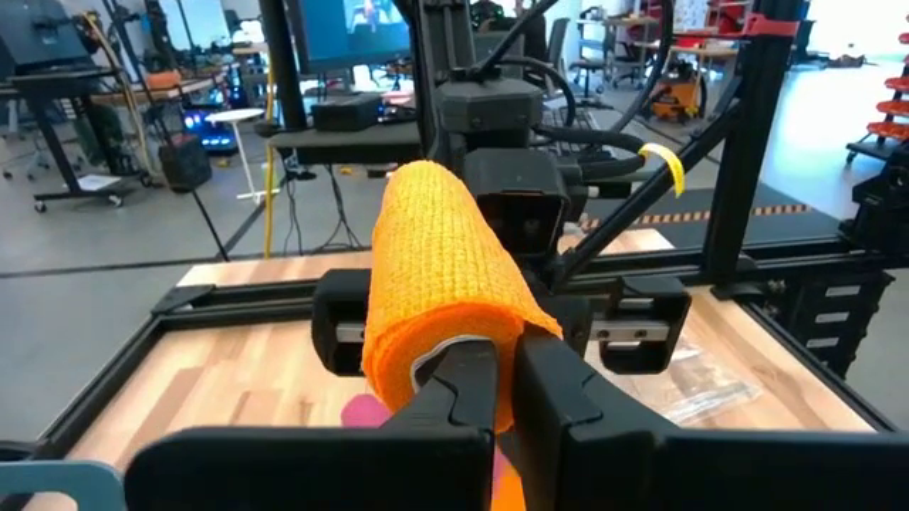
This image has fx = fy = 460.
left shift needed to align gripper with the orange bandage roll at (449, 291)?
Yep
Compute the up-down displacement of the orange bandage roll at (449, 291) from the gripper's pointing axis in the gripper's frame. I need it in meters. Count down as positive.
-0.017
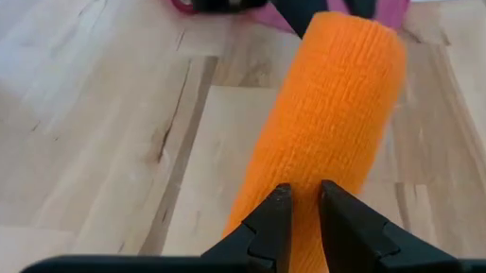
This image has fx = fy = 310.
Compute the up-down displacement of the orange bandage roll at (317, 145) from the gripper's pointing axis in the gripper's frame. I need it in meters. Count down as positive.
-0.017
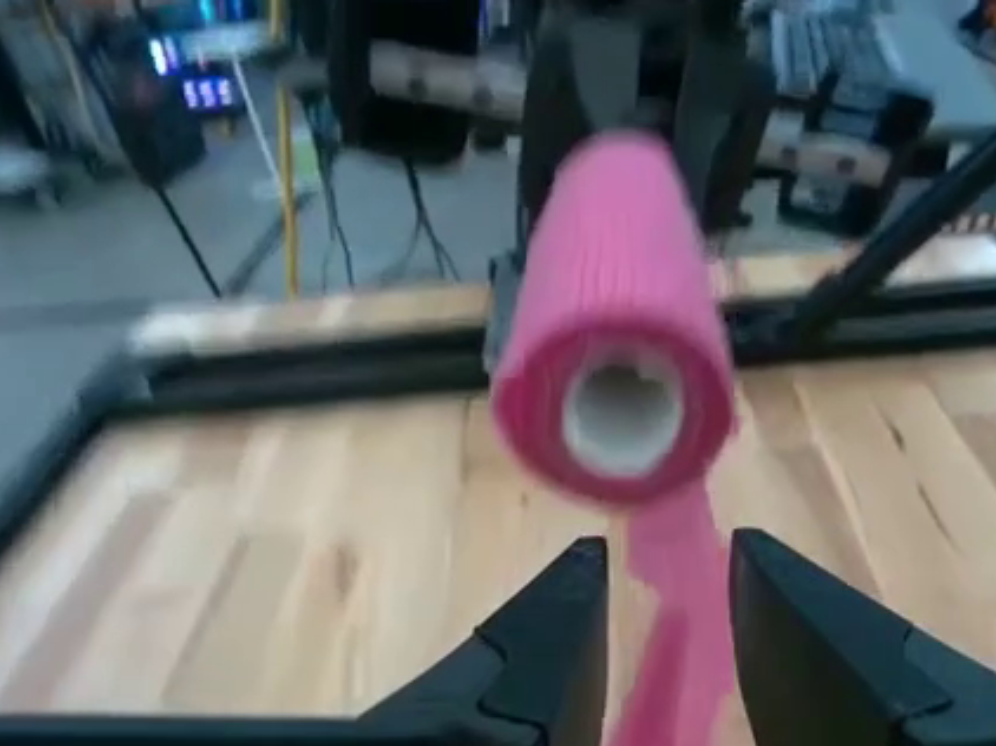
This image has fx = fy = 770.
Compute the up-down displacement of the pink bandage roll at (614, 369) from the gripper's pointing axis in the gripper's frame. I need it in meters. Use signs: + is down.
-0.028
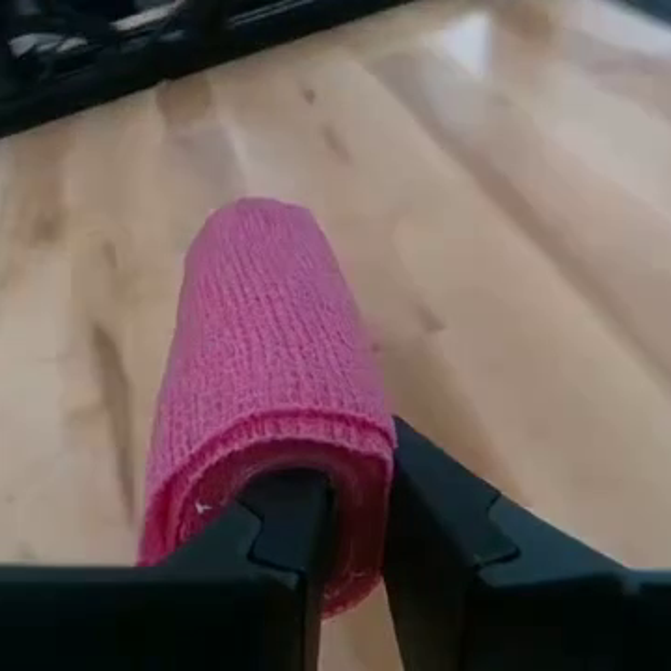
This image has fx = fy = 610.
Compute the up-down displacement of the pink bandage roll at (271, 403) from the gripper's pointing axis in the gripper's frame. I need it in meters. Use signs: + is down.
-0.018
